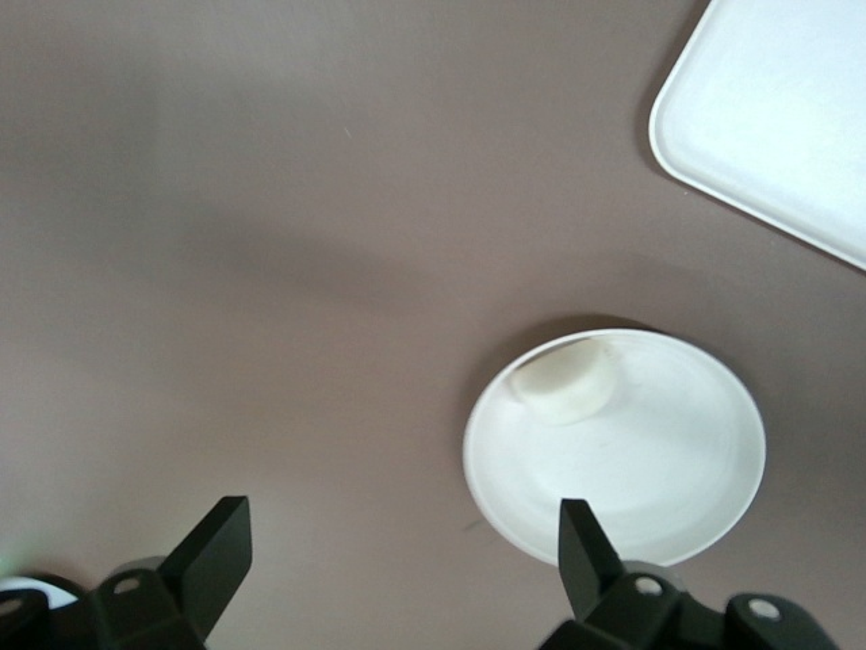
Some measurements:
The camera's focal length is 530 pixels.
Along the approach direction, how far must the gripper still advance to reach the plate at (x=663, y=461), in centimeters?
21.3
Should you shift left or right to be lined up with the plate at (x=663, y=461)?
right
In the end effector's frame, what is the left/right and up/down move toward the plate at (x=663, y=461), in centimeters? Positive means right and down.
17.5, 5.2
